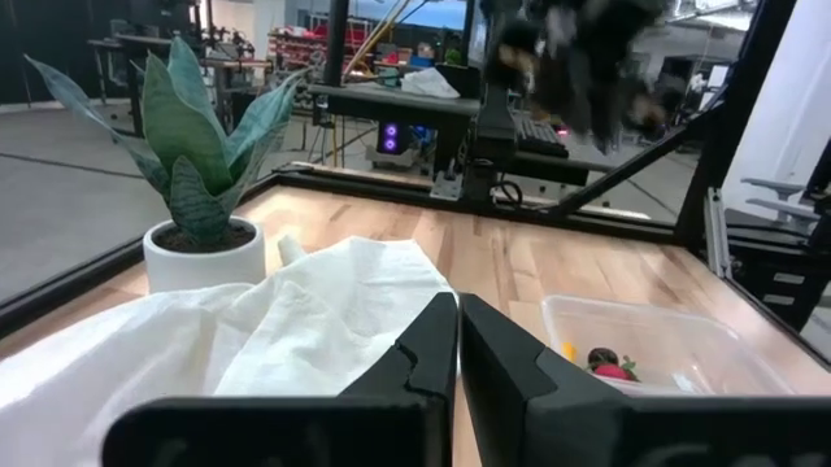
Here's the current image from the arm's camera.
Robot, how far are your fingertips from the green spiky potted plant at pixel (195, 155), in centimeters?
About 28.0 centimeters straight-line.
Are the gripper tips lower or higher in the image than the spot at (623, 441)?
In the image, the gripper tips appear higher than the spot at (623, 441).
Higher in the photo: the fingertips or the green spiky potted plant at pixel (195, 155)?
In the photo, the green spiky potted plant at pixel (195, 155) appears higher than the fingertips.
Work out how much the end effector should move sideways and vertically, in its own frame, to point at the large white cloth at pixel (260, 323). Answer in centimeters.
It's 13.8 centimeters left and 12.4 centimeters down in the gripper's frame.
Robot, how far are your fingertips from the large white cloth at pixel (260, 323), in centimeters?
About 26.9 centimeters straight-line.
